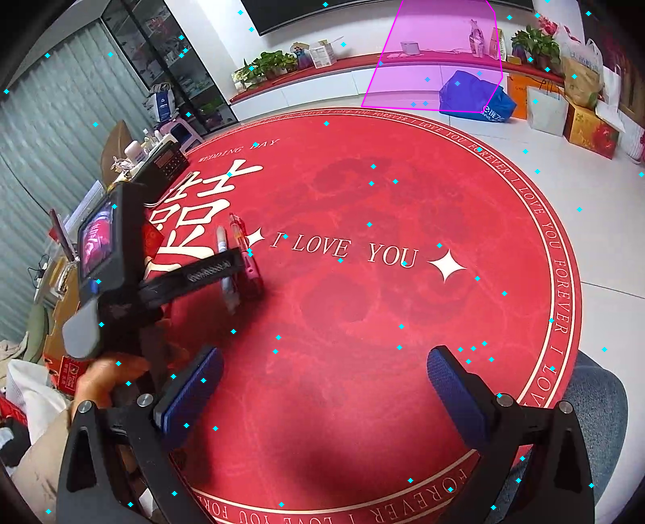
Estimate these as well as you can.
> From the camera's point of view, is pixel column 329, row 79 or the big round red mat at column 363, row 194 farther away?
pixel column 329, row 79
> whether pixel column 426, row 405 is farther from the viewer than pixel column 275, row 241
no
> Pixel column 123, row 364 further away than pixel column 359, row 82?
no
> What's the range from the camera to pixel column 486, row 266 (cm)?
16.3 centimetres
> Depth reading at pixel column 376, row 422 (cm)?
13.6 centimetres
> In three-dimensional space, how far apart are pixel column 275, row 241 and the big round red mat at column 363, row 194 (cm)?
10.2 centimetres
